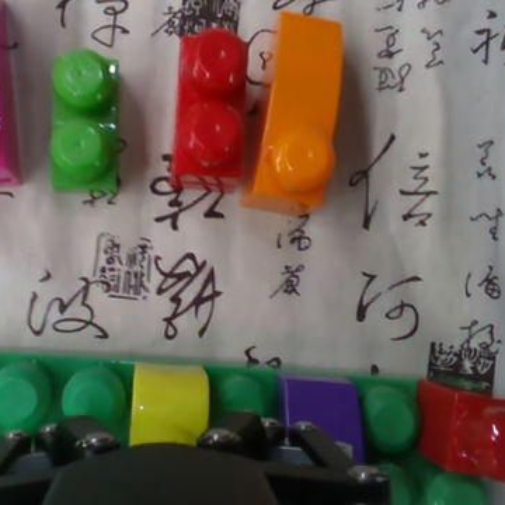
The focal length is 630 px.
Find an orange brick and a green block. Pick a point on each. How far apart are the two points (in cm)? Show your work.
Orange brick: pixel (295, 163), depth: about 26.2 cm
Green block: pixel (86, 72), depth: about 27.7 cm
Difference in the image plane: about 9.8 cm
Depth difference = 27.7 - 26.2 = 1.5 cm
Distance = sqrt(difference in the image plane^2 + depth difference^2) = sqrt(9.8^2 + 1.5^2) = 9.9 cm
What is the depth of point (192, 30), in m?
0.320
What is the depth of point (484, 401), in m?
0.251
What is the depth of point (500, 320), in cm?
31.9
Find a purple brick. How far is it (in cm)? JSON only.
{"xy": [320, 400], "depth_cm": 26.6}
